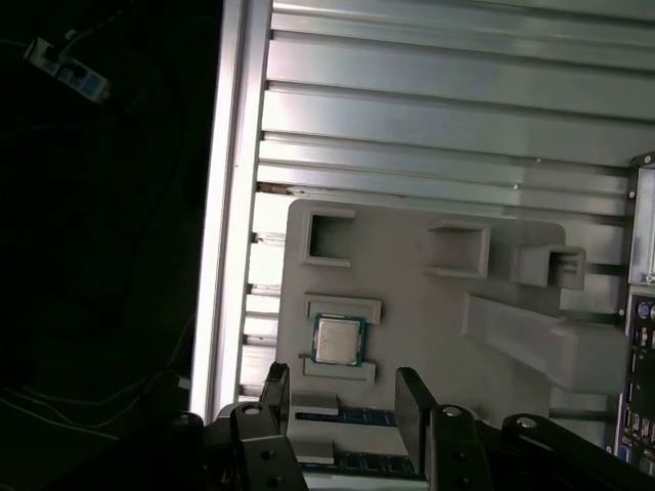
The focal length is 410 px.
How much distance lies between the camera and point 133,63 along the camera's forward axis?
44.75 inches

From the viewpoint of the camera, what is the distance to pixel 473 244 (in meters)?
0.290

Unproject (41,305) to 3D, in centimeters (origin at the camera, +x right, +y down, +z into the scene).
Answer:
(-80.3, 14.7, 113.4)

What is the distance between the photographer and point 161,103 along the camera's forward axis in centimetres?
113.8

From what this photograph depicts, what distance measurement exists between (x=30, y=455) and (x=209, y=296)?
49.21 inches

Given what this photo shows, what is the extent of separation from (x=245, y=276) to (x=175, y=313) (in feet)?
2.997

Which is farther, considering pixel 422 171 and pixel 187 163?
pixel 187 163

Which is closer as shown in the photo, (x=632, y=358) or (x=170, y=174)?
(x=632, y=358)

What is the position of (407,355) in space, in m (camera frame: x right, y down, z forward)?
(0.064, 0.079, 0.313)

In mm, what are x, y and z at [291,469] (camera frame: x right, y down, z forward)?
(-7, 44, 83)

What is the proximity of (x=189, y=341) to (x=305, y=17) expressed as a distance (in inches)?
39.45

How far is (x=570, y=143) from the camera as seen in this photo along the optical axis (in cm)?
32.1

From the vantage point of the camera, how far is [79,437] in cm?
114.5

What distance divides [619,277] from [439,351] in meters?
0.159

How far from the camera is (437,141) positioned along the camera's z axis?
12.55 inches

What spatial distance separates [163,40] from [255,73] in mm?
1029

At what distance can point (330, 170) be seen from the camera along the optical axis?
318mm

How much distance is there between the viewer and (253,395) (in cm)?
31.8

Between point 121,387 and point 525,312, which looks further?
point 121,387

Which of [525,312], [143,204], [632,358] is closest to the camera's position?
[525,312]

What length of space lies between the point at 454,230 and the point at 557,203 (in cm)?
9.8

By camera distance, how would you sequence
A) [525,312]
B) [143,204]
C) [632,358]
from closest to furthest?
[525,312] < [632,358] < [143,204]

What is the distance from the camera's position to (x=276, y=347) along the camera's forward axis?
1.025 ft
